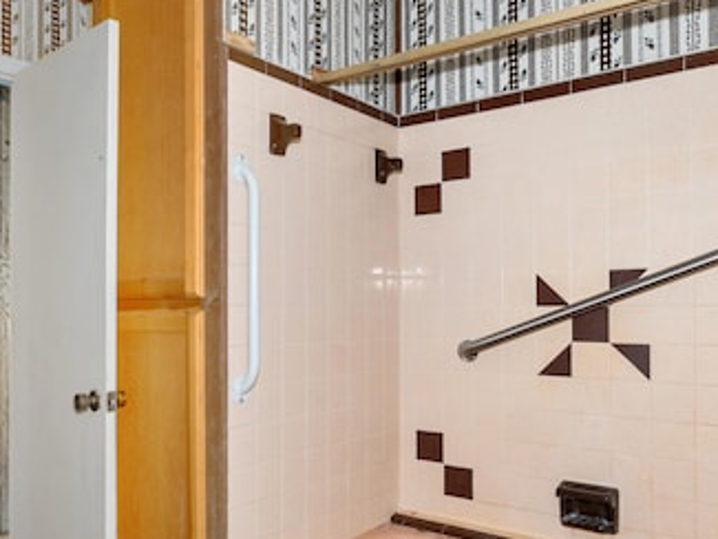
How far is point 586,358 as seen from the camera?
1962mm

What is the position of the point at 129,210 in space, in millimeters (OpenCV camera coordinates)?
(-698, -173, 1959)

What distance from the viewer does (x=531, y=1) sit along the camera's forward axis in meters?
2.17

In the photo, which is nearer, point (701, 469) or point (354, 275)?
point (701, 469)

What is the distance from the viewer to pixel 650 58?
6.40ft

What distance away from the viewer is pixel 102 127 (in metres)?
1.74

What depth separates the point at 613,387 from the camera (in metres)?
1.91

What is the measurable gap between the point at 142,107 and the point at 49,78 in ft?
1.02

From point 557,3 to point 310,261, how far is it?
1.08 metres

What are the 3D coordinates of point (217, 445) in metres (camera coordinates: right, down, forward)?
(-0.37, 0.46, 1.67)

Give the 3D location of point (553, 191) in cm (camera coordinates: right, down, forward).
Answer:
(58, -23, 206)

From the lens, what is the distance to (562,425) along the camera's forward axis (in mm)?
1979

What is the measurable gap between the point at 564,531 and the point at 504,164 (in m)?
1.13

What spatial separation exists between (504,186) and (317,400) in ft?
2.94

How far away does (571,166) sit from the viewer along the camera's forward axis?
6.69ft

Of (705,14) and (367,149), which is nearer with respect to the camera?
(705,14)

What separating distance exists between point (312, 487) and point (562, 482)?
74 cm

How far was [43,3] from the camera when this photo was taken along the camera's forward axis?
238cm

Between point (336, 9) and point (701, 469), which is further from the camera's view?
point (336, 9)

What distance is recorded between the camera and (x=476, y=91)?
2.24 metres

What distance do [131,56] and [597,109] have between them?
1.38 meters
